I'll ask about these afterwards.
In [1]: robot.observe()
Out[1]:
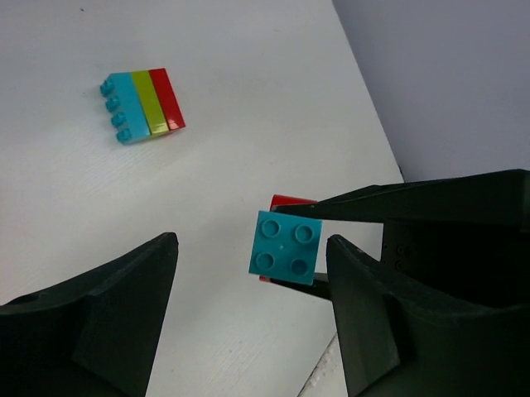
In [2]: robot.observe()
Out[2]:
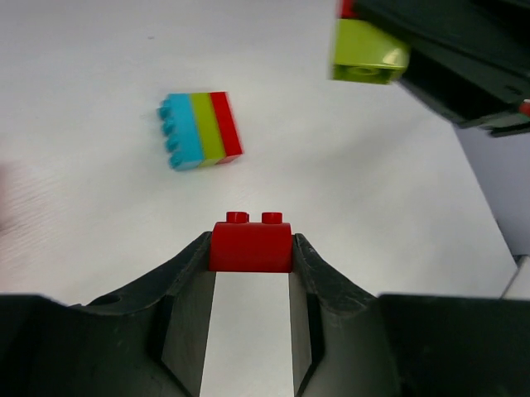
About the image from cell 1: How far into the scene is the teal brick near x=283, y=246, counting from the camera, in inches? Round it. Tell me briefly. The camera is 6in from the teal brick near x=283, y=246.
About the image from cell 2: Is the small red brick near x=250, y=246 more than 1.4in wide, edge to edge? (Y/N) N
